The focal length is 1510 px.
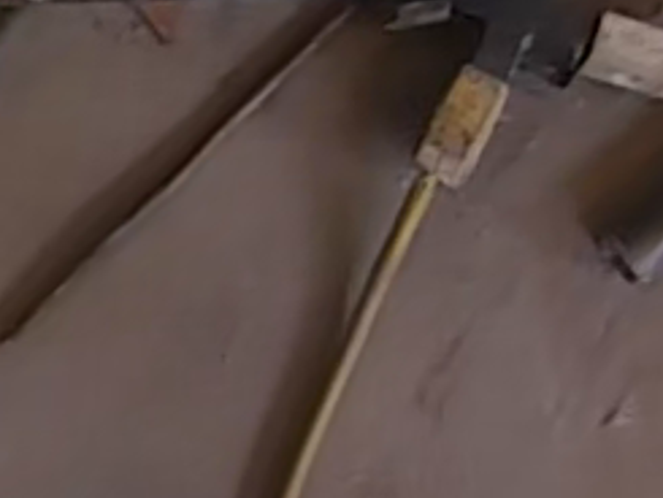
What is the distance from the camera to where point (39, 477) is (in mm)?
562

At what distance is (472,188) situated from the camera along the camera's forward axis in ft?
1.892

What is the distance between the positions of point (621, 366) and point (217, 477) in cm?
16.3

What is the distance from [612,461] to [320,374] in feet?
0.400

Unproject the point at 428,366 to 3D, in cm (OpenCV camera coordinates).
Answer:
(3.7, 4.5, 57.7)

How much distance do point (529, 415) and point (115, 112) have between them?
19.6 cm

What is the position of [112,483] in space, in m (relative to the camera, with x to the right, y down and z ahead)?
(-0.081, 0.087, 0.564)

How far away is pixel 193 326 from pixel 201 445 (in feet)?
0.146

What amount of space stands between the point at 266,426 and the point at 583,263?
138 millimetres

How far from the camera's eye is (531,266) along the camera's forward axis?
582 millimetres

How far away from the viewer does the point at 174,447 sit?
56.6cm

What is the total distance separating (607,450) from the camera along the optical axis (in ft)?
1.925

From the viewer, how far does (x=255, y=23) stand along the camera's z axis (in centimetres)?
57.0

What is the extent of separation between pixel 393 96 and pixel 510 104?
4.9cm

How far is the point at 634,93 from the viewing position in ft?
1.923

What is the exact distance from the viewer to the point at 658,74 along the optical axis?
1.825 ft

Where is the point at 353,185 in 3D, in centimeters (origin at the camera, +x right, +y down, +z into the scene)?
(0.8, -2.4, 56.6)

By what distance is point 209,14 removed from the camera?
570 mm
